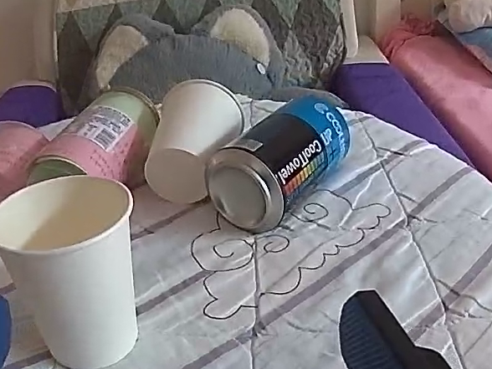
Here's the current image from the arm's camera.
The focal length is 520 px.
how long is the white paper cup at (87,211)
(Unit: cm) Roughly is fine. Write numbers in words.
Ten centimetres

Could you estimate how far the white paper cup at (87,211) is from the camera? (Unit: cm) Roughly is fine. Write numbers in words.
Twenty-seven centimetres

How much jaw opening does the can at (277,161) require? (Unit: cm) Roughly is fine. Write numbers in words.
Six centimetres

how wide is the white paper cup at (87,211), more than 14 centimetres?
No

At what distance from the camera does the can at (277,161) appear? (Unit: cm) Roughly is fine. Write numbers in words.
Thirty-three centimetres

